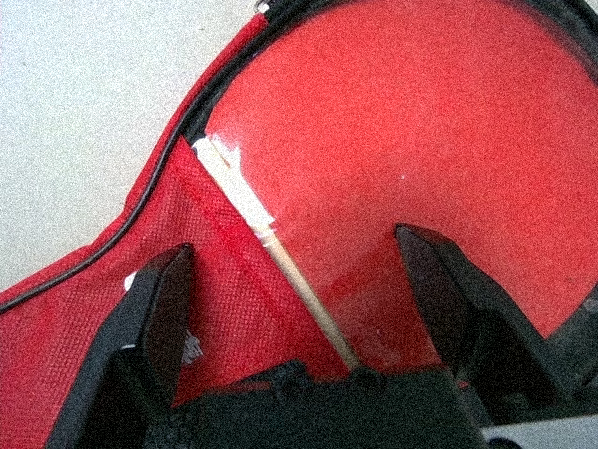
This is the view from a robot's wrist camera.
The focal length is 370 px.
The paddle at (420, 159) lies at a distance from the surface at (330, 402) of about 11 centimeters.
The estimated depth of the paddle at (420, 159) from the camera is 14 centimeters.
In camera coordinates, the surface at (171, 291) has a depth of 10 centimeters.
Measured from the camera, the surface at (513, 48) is 15 centimeters away.
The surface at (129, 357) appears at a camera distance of 8 centimeters.
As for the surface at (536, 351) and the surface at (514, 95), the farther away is the surface at (514, 95).
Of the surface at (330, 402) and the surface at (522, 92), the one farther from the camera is the surface at (522, 92).
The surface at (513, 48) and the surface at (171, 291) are 16 centimeters apart.
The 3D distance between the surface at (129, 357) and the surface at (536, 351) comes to 8 centimeters.
